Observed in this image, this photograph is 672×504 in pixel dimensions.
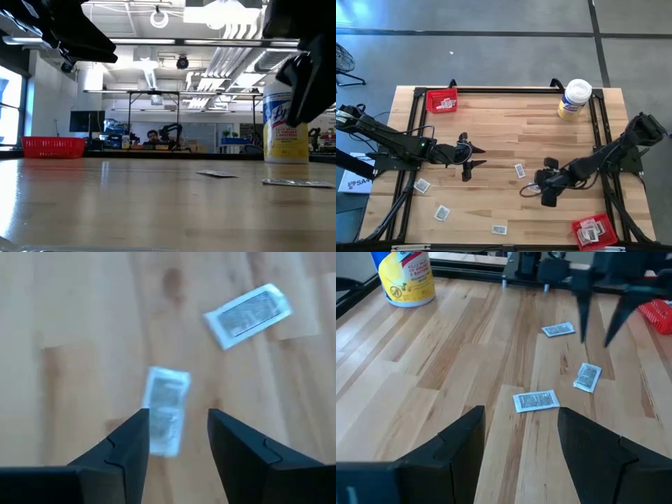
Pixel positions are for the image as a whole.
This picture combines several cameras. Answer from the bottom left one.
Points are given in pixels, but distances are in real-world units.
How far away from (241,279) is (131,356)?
10.8 cm

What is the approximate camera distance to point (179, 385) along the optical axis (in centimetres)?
17.0

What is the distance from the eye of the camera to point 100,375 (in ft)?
0.562

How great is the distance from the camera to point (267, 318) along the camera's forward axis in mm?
179

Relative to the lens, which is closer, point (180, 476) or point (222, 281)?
point (180, 476)

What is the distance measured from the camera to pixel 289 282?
18.5cm

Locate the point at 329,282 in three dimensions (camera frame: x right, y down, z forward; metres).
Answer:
(0.129, -0.077, 0.185)

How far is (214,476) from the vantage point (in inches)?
6.32

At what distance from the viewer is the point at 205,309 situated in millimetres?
181

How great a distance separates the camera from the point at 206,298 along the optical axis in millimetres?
182

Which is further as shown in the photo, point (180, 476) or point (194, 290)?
point (194, 290)

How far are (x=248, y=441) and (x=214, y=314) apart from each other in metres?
0.129

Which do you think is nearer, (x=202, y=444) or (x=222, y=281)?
(x=202, y=444)

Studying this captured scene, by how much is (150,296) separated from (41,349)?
0.315ft

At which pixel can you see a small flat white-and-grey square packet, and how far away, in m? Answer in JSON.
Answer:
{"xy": [165, 409], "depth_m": 0.167}

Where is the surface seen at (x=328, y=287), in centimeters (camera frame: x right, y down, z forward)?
(12.8, -7.2, 18.4)

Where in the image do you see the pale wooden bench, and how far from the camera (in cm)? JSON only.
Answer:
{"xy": [58, 329], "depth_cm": 17.7}

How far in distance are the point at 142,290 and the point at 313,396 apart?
15.4 centimetres

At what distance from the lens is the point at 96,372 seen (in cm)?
17.2
